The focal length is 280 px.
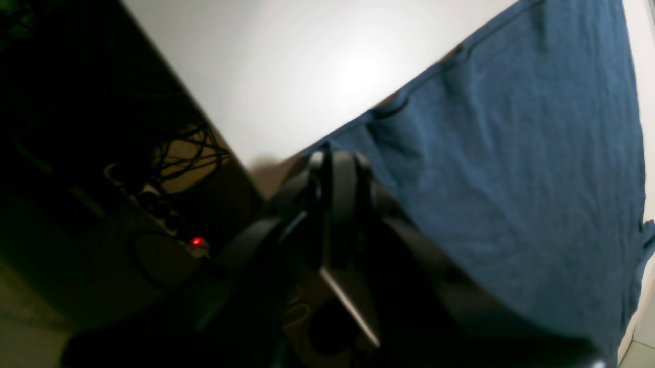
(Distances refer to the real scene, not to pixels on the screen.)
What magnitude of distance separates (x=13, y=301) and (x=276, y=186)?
882 mm

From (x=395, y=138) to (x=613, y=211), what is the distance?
1.163 feet

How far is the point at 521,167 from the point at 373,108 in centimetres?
15.8

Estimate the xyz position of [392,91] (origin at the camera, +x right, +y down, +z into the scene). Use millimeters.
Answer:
(35, -55, 162)

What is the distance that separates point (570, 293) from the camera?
0.294 metres

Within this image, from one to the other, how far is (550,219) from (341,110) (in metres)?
0.241

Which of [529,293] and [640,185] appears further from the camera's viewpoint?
[640,185]

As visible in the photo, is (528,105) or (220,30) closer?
(220,30)

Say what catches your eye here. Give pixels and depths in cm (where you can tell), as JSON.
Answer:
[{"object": "white table", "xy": [307, 76], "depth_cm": 13.7}, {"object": "small red light", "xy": [196, 241]}, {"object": "t-shirt", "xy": [531, 168], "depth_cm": 24.0}]

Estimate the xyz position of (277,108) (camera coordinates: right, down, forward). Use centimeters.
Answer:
(-2.6, -3.7, 13.2)

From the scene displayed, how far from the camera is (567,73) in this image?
25.3 centimetres

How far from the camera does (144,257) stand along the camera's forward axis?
72.4 centimetres

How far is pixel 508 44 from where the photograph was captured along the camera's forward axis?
0.211 m

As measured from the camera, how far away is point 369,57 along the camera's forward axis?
152 millimetres

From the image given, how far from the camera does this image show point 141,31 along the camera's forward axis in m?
0.105

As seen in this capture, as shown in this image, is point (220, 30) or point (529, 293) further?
point (529, 293)

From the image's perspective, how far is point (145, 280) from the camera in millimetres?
732

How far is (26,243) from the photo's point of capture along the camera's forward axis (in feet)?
2.018
